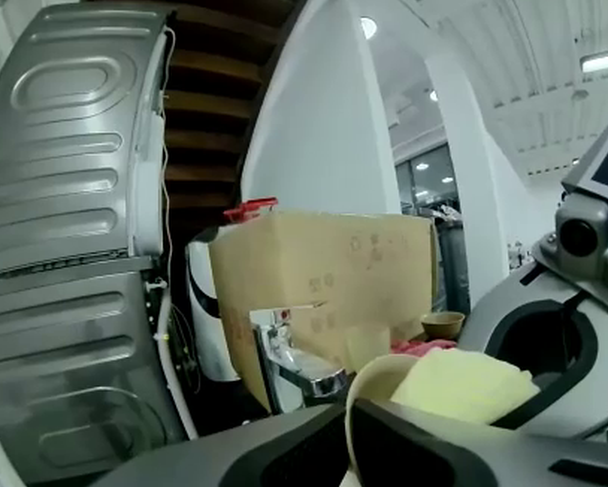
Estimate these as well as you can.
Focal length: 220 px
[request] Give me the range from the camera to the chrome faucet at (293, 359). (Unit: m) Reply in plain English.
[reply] Looking through the camera, the chrome faucet at (293, 359) is about 0.241 m away.
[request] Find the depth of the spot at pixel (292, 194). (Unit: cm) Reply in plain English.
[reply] The camera is separated from the spot at pixel (292, 194) by 143.7 cm.
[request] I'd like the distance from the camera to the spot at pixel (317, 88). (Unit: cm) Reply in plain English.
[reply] The range from the camera to the spot at pixel (317, 88) is 119.2 cm.
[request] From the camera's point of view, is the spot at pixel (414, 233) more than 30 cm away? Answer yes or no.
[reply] Yes
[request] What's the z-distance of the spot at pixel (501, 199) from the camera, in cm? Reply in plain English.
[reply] The distance from the camera to the spot at pixel (501, 199) is 111.4 cm.
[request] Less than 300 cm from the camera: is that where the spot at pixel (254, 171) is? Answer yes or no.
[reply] Yes
